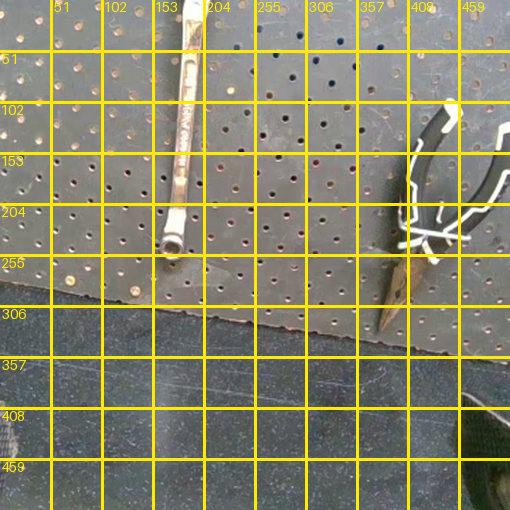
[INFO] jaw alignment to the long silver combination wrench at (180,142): 1.7 inches to the left / 0.2 inches up.
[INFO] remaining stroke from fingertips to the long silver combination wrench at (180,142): 9.5 inches.
